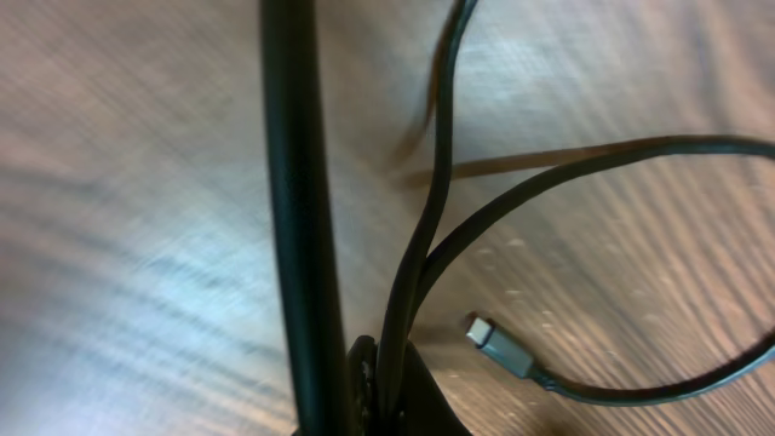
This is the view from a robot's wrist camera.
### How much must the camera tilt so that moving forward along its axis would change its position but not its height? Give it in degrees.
approx. 68°

